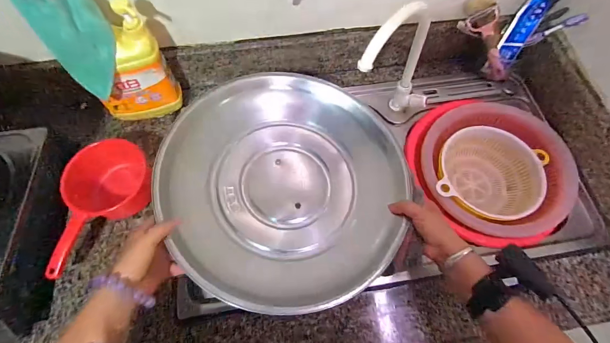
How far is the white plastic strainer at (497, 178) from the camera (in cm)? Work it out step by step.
Edges: (436, 177), (546, 177)
Physical size ≈ 23.3 cm
Size in pixels = 546 - 436 = 110 px
Focal length ≈ 310 px
Depth = focal length × physical size / size in pixels = 310 × 23.3 / 110 = 65.7 cm
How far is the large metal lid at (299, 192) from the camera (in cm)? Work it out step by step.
Edges: (152, 189), (413, 189)
Physical size ≈ 44.4 cm
Size in pixels = 413 - 152 = 261 px
Depth = focal length × physical size / size in pixels = 310 × 44.4 / 261 = 52.7 cm
